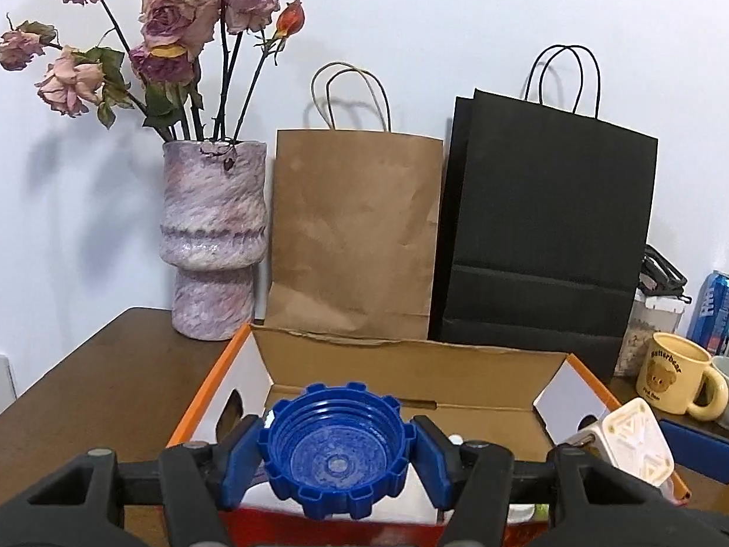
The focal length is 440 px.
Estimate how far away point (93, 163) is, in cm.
57.4
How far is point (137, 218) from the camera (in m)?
0.600
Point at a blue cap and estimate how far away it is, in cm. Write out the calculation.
Position in the image: (336, 454)
Endpoints: (260, 450), (411, 452)
Apparent size = sqrt((411 - 260)^2 + (452 - 450)^2) = 151 px
Physical size: about 4.9 cm
Distance from the camera = focal length * physical size / apparent size = 440 * 4.9 / 151 = 14.3 cm
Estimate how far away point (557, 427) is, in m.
0.378
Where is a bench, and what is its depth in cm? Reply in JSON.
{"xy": [94, 389], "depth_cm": 39.9}
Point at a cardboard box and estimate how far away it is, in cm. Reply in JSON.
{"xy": [417, 360], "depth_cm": 41.9}
